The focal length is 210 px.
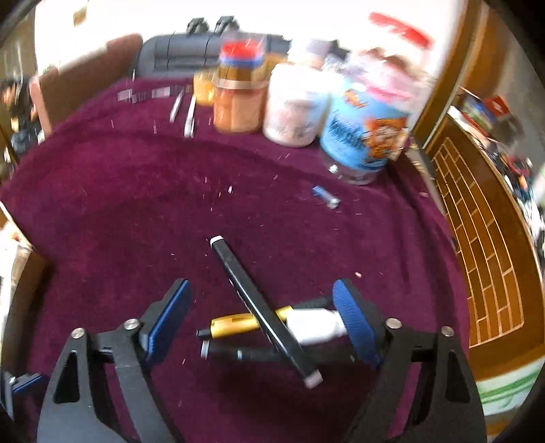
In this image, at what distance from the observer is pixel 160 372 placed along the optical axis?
0.391 feet

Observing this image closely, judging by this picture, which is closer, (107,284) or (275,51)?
(107,284)

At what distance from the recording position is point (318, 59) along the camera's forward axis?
10.36 inches

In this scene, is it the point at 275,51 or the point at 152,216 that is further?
the point at 275,51

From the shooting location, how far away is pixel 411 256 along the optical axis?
204 millimetres

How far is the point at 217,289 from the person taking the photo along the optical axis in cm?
16.8

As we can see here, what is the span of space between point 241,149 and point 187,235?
0.476ft

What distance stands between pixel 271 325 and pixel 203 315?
0.057 metres

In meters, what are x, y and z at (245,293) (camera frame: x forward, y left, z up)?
(0.152, 0.012, -0.052)

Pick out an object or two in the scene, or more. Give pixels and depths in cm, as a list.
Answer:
- maroon tabletop (136,211): 19.8 cm
- long black marker (262,307): 14.4 cm
- black pen (238,354): 12.8 cm
- yellow pen (235,324): 14.5 cm
- jars (238,102): 25.2 cm

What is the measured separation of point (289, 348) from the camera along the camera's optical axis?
0.124 meters

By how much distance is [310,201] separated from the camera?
0.770 feet

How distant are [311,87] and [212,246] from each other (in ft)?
0.756

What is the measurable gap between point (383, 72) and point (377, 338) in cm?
23.7

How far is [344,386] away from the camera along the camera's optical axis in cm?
12.7

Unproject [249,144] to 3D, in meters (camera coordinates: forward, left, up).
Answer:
(0.280, 0.018, 0.111)

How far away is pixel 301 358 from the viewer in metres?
0.118

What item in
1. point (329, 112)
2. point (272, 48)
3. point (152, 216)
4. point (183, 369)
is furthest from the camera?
point (272, 48)
